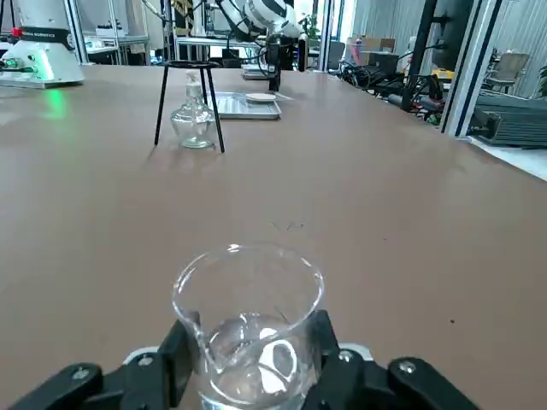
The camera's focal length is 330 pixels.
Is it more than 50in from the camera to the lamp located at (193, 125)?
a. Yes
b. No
b.
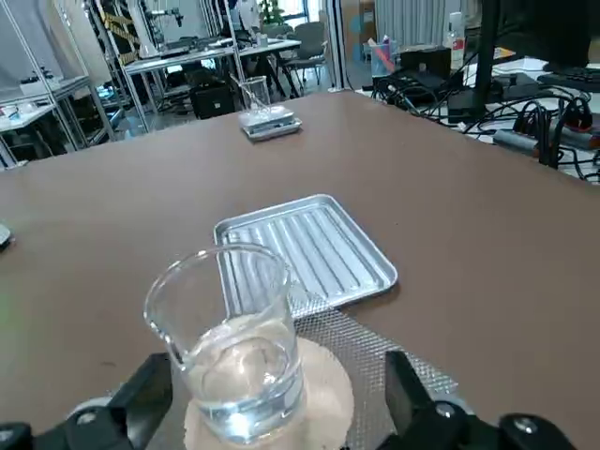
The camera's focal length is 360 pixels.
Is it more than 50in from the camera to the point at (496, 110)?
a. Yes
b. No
b.
